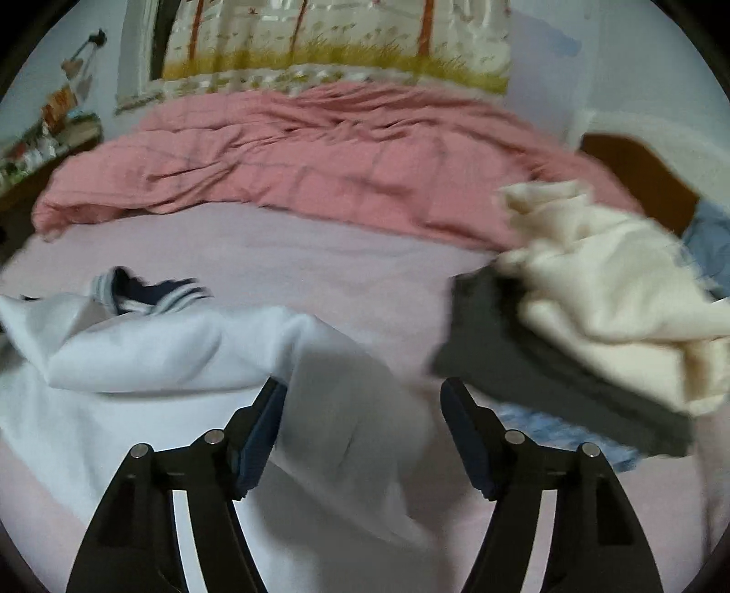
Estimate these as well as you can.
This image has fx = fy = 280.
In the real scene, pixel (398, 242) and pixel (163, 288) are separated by thirty-three centimetres, point to point.
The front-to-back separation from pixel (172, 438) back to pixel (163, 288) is ten centimetres.
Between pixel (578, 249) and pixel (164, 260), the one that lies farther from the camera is pixel (164, 260).
